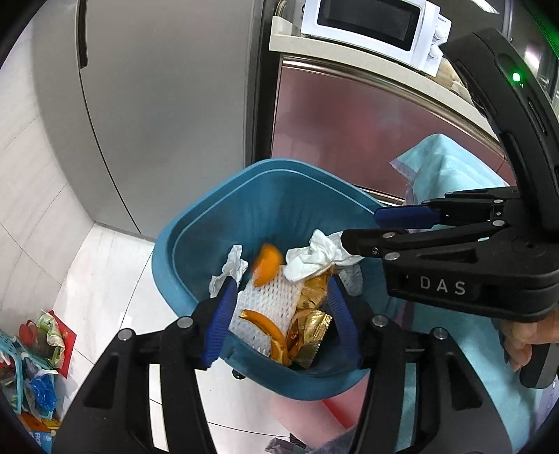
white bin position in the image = No white bin in view.
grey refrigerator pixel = (157,104)
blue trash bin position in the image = (196,244)
